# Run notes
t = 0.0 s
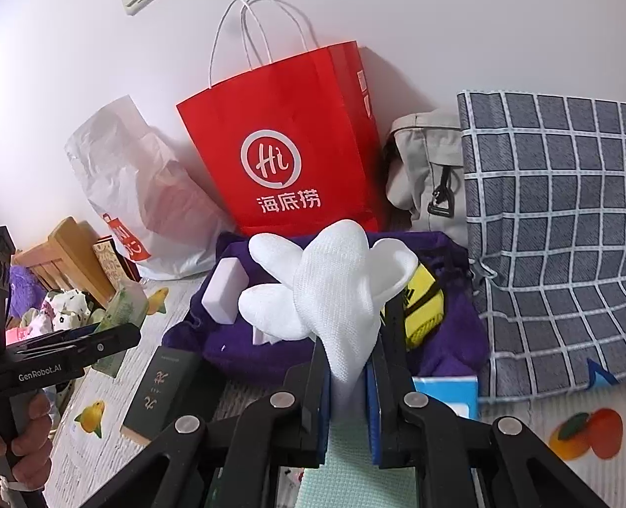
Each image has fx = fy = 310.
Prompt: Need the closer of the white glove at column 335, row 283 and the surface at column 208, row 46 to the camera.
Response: The white glove at column 335, row 283.

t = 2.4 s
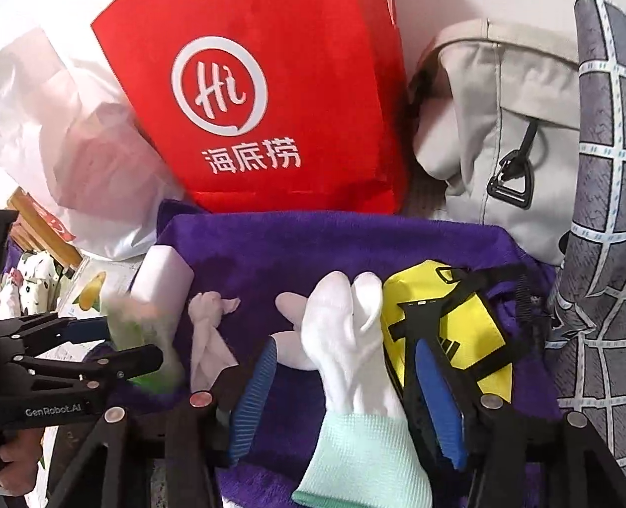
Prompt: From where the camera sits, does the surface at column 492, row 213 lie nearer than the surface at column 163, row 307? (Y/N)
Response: Y.

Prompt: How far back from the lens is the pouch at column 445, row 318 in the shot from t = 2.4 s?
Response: 17 cm.

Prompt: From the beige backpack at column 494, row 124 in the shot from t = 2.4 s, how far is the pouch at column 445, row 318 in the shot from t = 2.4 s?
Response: 13 cm.

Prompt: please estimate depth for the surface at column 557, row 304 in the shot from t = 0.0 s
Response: 25 cm.

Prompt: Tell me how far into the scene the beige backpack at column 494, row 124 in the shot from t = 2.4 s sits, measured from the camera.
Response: 16 cm.

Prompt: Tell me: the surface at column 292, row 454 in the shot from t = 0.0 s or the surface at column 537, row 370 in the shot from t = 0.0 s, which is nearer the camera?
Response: The surface at column 292, row 454 in the shot from t = 0.0 s.

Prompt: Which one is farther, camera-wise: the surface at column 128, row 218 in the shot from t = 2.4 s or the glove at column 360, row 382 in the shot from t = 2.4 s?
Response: The surface at column 128, row 218 in the shot from t = 2.4 s.

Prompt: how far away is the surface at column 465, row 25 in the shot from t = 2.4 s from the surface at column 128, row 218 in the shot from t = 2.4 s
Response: 36 cm.

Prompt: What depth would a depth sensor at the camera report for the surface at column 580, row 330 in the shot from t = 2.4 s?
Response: 12 cm.

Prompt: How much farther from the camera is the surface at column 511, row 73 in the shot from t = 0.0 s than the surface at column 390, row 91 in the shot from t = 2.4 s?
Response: 11 cm.

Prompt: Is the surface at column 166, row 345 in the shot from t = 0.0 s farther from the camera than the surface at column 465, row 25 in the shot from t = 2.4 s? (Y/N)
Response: Y.

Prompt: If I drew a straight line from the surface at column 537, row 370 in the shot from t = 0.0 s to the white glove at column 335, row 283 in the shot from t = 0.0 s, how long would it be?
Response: 22 cm.

